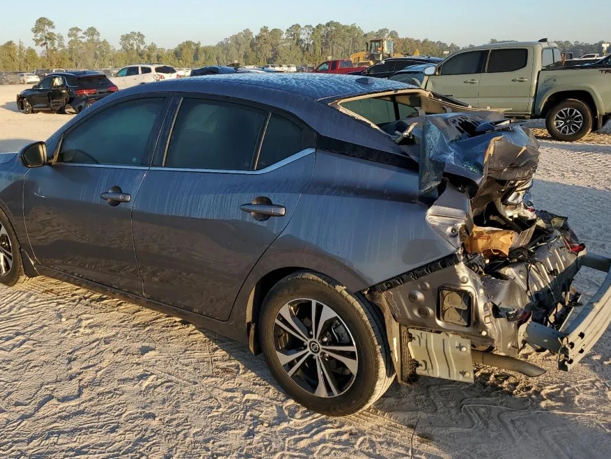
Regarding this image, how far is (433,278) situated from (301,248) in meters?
0.68

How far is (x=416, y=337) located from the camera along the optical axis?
269cm

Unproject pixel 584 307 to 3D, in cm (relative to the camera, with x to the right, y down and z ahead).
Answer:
(151, 42, 302)

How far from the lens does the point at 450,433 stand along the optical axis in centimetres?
292

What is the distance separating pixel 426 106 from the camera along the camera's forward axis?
406 cm

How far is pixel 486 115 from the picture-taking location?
383 cm

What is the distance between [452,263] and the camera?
99.5 inches

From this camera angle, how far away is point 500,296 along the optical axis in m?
2.74

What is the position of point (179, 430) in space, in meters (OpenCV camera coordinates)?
(-0.69, 1.09, 2.96)

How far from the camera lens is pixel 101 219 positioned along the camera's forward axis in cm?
372

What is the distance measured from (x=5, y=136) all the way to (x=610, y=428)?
15473mm

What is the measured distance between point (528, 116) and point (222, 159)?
1071 cm

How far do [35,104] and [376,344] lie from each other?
72.0ft

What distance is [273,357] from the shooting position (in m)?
3.16

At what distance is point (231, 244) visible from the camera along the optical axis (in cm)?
311

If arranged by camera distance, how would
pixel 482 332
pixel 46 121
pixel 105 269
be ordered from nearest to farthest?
1. pixel 482 332
2. pixel 105 269
3. pixel 46 121

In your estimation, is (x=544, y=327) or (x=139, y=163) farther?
(x=139, y=163)

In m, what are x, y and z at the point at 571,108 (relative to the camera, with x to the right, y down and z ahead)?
(5.56, -2.53, 11.63)

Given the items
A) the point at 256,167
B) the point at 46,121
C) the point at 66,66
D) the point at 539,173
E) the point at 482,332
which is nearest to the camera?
the point at 482,332

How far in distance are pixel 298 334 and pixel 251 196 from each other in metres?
0.81

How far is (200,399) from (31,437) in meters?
0.92

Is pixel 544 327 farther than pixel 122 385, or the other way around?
pixel 122 385

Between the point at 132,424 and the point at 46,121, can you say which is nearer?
the point at 132,424
